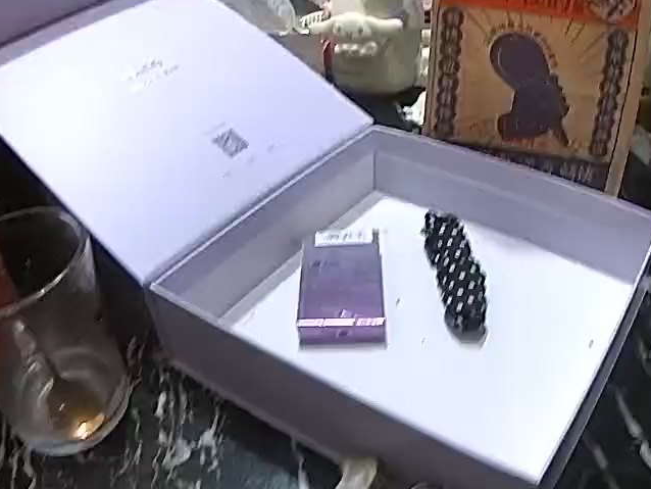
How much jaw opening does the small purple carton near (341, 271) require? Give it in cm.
Around 5.0 cm, I'd say.
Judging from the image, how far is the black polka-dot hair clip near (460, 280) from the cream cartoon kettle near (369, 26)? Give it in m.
Around 0.319 m.
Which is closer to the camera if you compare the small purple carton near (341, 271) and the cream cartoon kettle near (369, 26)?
The small purple carton is nearer.
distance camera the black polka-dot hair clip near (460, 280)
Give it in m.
0.365 m, roughly.
